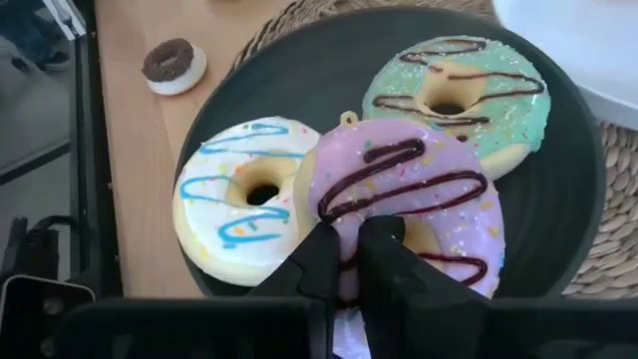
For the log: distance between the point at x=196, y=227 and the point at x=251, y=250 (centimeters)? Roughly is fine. roughly 3 cm
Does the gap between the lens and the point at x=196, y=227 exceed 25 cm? no
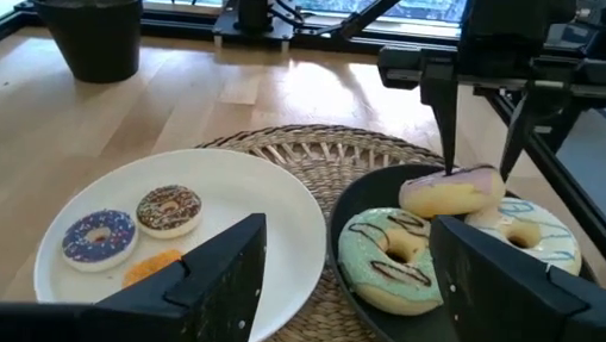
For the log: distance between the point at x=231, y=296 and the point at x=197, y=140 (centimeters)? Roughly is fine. roughly 33 cm
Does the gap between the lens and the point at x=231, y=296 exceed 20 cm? no
